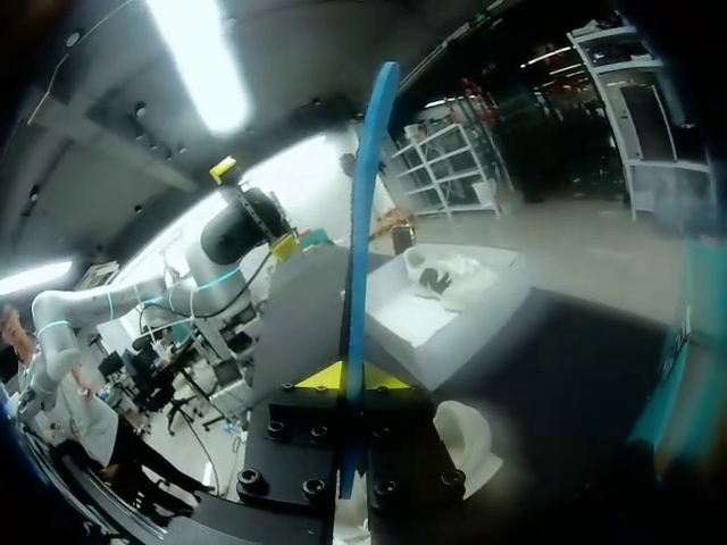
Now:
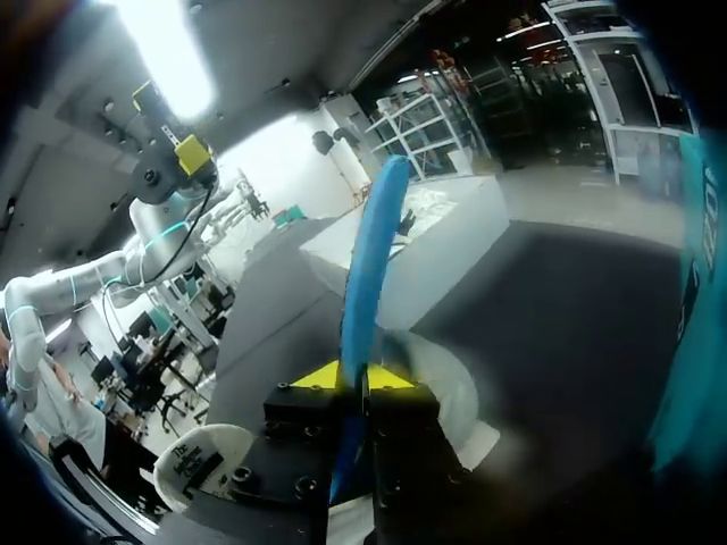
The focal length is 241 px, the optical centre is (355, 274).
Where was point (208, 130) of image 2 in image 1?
[237, 144]
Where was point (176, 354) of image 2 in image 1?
[188, 360]
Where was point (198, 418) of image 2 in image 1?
[206, 425]
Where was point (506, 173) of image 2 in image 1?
[527, 205]
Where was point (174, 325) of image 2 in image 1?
[193, 334]
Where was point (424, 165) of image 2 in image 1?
[448, 194]
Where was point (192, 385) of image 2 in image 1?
[205, 394]
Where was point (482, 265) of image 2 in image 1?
[503, 331]
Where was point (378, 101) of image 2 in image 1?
[406, 127]
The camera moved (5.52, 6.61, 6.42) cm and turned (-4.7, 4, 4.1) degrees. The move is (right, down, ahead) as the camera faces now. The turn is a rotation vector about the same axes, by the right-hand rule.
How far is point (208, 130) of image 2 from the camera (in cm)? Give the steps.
In image 1: (237, 144)
Lens distortion: too large to triangulate
Estimated depth ≈ 332.6 cm
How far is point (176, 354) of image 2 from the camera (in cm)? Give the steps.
In image 1: (188, 360)
Lens distortion: too large to triangulate
Estimated depth ≈ 364.6 cm
